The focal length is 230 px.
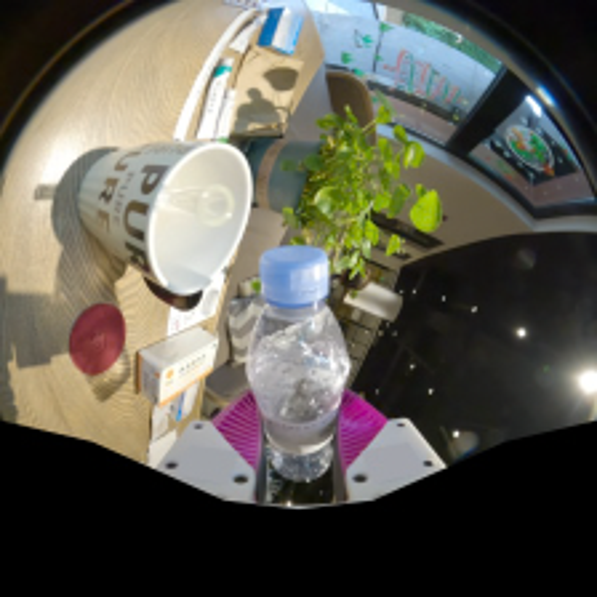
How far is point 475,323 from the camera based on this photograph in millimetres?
2283

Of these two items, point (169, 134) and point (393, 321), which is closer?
point (169, 134)

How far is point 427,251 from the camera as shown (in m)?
4.11

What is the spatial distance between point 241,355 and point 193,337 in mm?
891

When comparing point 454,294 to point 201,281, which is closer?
point 201,281

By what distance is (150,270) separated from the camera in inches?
3.65

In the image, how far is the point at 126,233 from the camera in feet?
0.27

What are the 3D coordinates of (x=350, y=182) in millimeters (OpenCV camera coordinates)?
(67, -153, 280)

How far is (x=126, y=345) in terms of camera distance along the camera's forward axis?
23.0 cm

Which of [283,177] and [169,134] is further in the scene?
[283,177]

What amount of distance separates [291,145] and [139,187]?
0.28 meters

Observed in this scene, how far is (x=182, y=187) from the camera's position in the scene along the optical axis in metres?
0.13

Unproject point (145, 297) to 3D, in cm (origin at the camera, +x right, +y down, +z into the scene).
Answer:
(-19.3, 0.0, 24.4)

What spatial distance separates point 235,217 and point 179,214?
4.3 centimetres

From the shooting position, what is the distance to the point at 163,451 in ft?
1.28

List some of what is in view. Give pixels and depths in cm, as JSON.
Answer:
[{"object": "bottle", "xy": [299, 361], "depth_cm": 8.6}]

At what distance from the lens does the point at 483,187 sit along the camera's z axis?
1163mm

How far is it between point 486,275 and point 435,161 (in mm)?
1734
